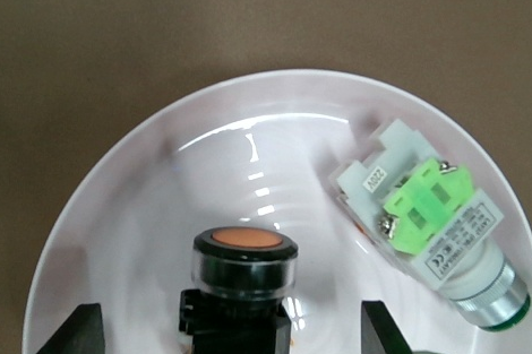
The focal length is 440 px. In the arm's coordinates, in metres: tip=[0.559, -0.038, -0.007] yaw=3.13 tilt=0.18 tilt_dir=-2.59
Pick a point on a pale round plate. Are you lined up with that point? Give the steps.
Pale round plate: at (243, 152)
Spot straight below the gripper: (231, 310)
Offset right in the image: about 0.005 m
Offset up in the image: about 0.059 m
Image right, in the arm's axes = (cos(yaw), sin(yaw)) = (cos(3.13), sin(3.13)) = (-1.000, 0.012)
Image up, in the arm's axes = (-sin(yaw), cos(yaw)) = (-0.012, -1.000)
Move = offset right * image right + offset up * image up = 0.005 * (-1.000, 0.012) + 0.059 * (-0.012, -1.000) = (-0.006, -0.059) m
New position = tip + move = (0.559, -0.038) + (-0.006, -0.059) = (0.553, -0.097) m
Length of the move = sqrt((-0.006)^2 + (-0.059)^2) = 0.059 m
Lined up (within 0.02 m)? 0.059 >= 0.02, so no
